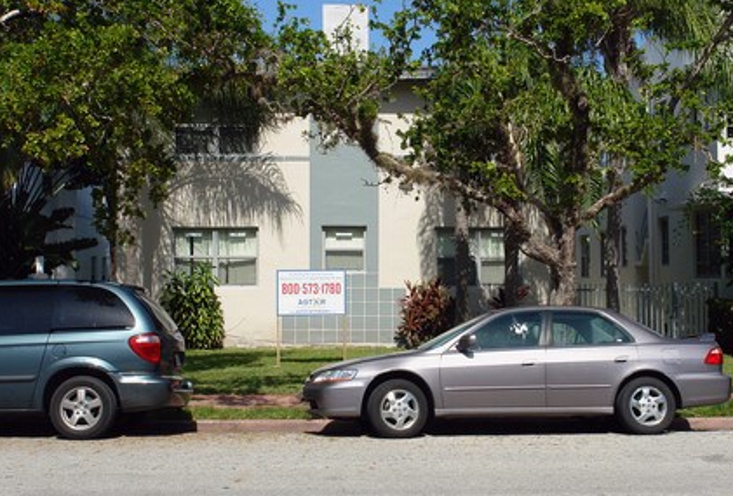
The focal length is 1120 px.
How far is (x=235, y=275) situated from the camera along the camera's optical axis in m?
23.9

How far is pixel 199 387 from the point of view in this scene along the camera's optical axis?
16472 millimetres

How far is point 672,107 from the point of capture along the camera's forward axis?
48.0 feet

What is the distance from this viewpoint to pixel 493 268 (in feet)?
78.5

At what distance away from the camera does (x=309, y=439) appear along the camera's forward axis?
12467 mm

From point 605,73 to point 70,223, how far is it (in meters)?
16.9

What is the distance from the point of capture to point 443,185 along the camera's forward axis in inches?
595

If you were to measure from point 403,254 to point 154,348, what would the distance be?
1205cm

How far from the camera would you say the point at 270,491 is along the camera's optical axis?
9.31 m

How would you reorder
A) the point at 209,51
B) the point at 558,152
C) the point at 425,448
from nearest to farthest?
the point at 425,448, the point at 209,51, the point at 558,152

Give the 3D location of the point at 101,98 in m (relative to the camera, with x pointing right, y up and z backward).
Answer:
(-3.22, 1.82, -13.58)

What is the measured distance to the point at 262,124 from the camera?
2306 cm

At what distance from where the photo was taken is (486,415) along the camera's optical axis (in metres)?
12.1

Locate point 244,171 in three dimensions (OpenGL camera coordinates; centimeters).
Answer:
(-258, 162, -2366)

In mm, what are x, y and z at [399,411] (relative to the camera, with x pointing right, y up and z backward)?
(356, -1760, -12040)

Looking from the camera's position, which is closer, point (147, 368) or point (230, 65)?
point (147, 368)

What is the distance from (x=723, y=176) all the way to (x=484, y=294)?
18.3 feet

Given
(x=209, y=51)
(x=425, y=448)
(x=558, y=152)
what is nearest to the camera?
(x=425, y=448)

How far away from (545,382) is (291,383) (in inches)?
231

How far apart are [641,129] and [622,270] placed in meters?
13.3

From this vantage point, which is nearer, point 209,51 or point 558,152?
point 209,51

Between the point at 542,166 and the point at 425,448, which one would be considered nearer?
the point at 425,448

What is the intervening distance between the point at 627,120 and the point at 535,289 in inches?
405
